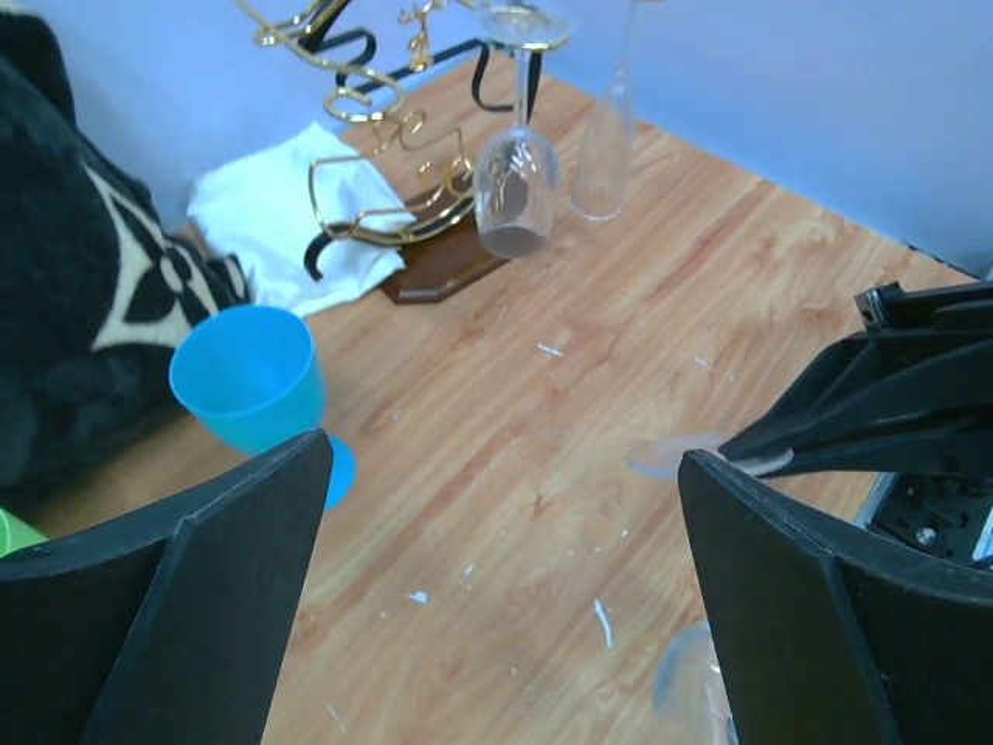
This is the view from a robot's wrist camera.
1. Zoomed in at the bottom of this image and scrolling up, which of the blue cup at [245, 376] or the green cup at [19, 534] comes into view first?
the green cup
2. Scrolling through this picture from its lower end, which of the blue cup at [245, 376] or the green cup at [19, 534] do you come across first?
the green cup
3. A guess about which side of the green cup at [19, 534] the blue cup at [245, 376] is on turned out correct. Which side was guessed, left or right?
right
4. False or true: from the camera, it is false that the blue cup at [245, 376] is right of the green cup at [19, 534]?
false
